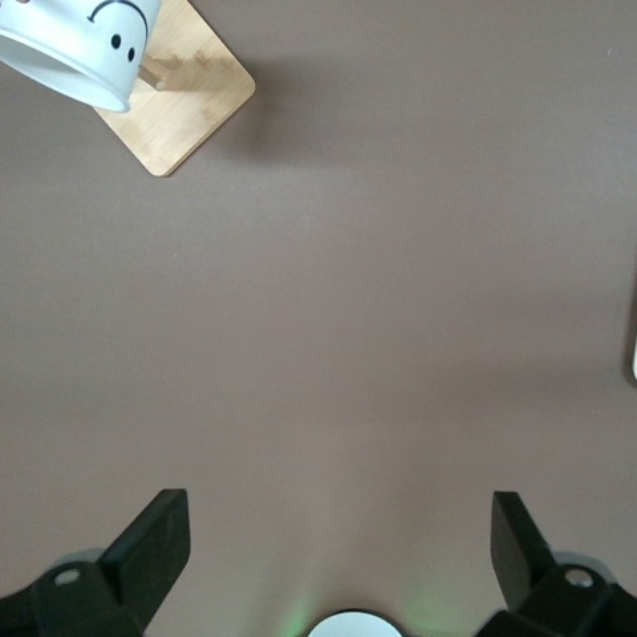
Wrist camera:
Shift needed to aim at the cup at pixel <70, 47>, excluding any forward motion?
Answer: Just 0.174 meters left and 0.217 meters up.
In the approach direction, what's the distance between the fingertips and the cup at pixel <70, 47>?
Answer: Roughly 0.165 meters.
